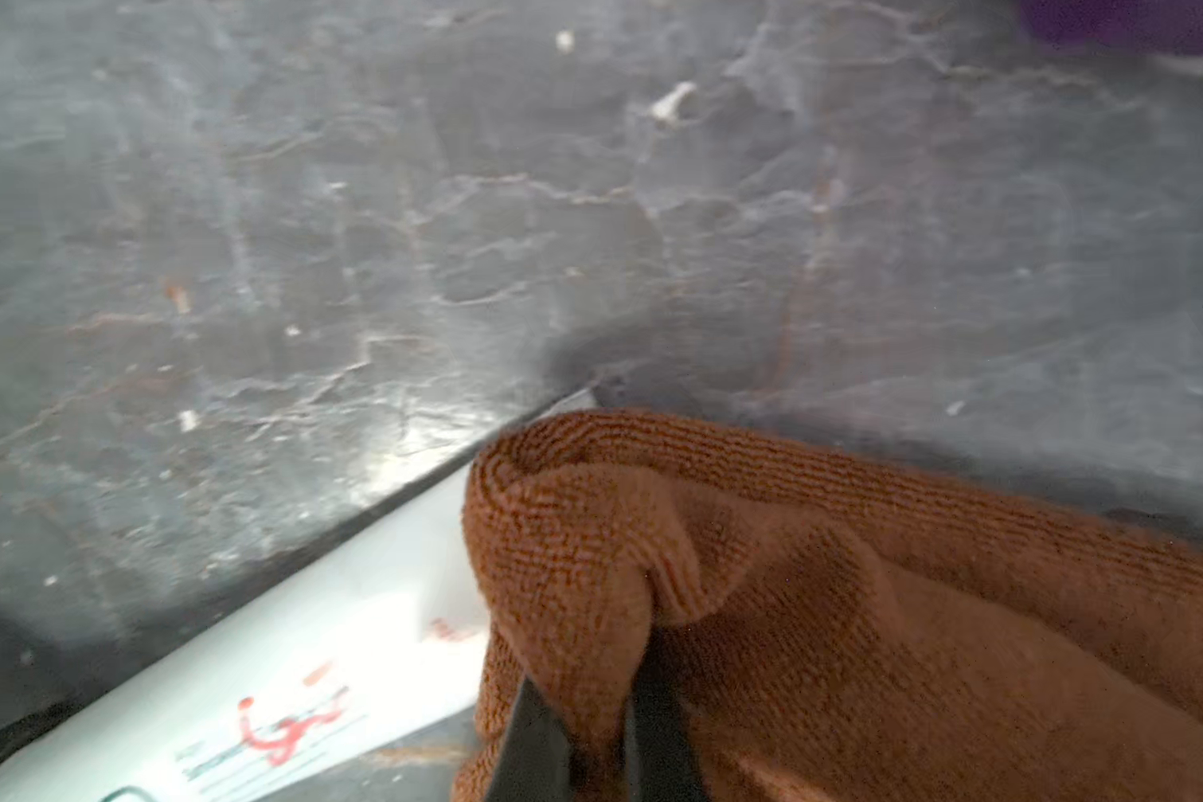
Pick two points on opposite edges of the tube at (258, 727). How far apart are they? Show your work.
True size ≈ 3.6 cm
Opposite edges: (200, 636), (293, 783)
Size in the image = sqrt((293 - 200)^2 + (783 - 636)^2) = 174 px
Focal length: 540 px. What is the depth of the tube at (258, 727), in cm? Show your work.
Depth = focal length * true size / size in the image = 540 * 3.6 / 174 = 11.2 cm
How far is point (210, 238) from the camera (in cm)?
10.3
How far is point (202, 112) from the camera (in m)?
0.10
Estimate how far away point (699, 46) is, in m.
0.09
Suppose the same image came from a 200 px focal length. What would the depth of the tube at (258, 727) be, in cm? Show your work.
Depth = focal length * true size / size in the image = 200 * 3.6 / 174 = 4.1 cm
